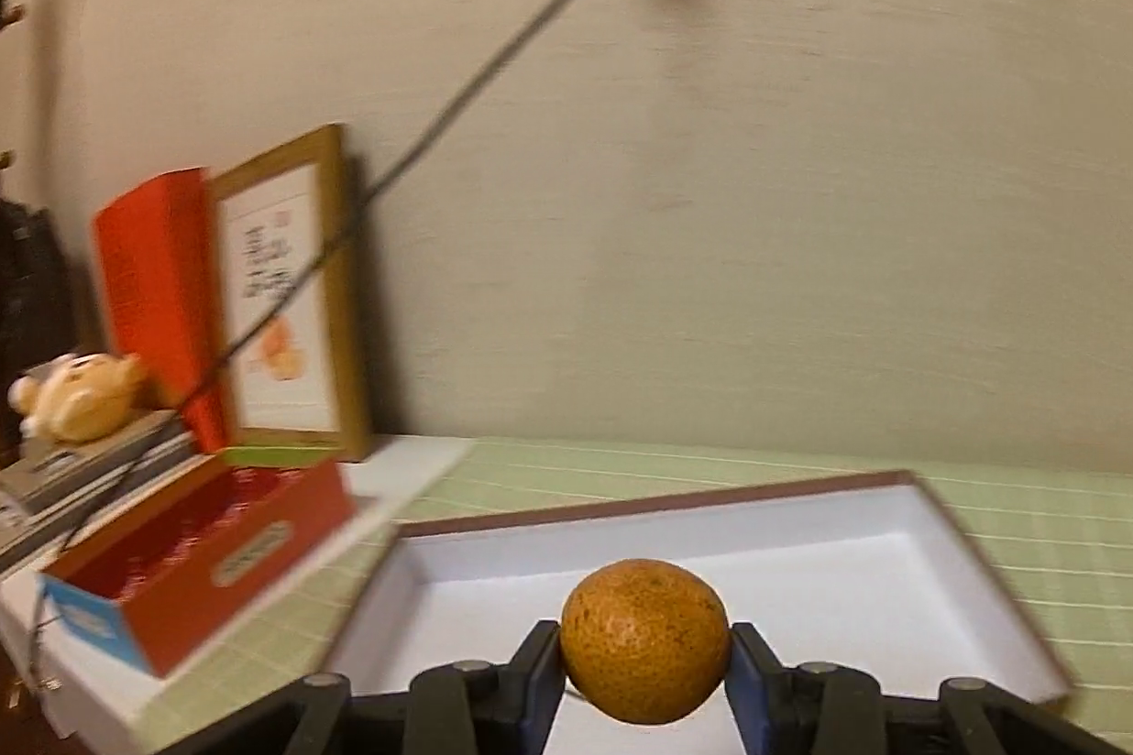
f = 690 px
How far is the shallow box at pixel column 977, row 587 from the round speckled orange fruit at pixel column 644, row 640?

0.249 metres or so.

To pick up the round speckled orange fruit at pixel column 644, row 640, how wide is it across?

Just about 0.034 metres.

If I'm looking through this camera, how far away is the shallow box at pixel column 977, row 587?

About 0.312 metres from the camera.

